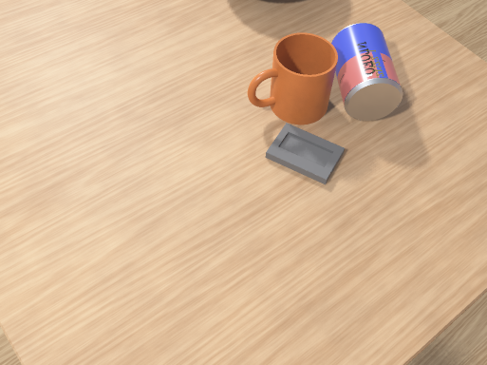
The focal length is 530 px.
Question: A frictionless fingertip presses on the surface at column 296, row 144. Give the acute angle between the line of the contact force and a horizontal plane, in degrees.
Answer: about 89 degrees

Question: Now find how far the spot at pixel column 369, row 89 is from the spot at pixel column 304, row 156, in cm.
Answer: about 11.2 cm

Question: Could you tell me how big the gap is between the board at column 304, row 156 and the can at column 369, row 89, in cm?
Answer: about 4.9 cm

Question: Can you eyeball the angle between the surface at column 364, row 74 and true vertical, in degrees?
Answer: about 63 degrees

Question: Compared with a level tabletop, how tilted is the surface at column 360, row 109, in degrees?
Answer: about 90 degrees

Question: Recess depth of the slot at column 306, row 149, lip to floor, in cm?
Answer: about 0.4 cm

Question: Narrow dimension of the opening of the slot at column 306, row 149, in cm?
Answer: about 2.8 cm

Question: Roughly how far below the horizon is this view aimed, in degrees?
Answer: about 54 degrees

